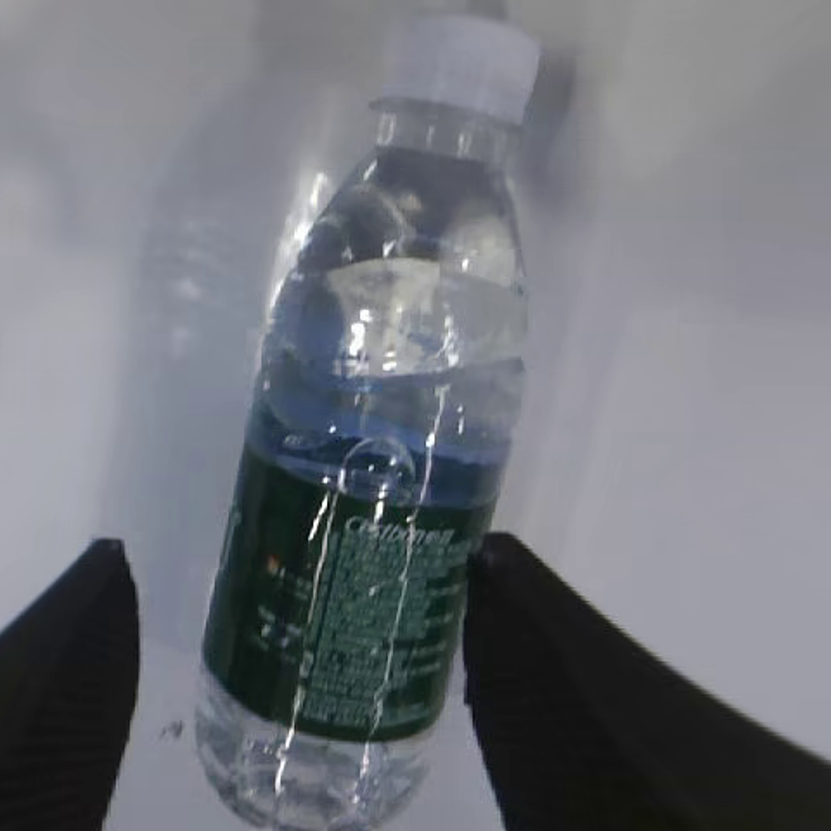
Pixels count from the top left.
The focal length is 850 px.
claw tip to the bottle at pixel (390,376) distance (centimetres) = 5.8
